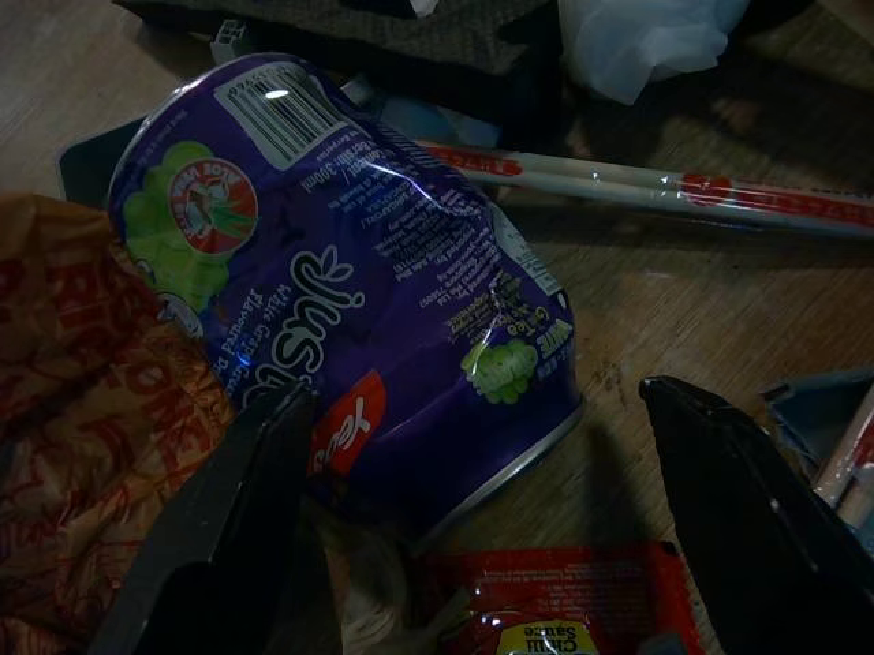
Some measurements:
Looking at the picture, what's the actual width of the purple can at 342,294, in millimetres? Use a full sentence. The real width of the purple can at 342,294 is roughly 66 mm.
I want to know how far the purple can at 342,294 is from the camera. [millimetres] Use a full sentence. The estimated depth of the purple can at 342,294 from the camera is 109 mm.
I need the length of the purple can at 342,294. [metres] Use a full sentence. Taking its longest dimension, the purple can at 342,294 measures about 0.105 m.
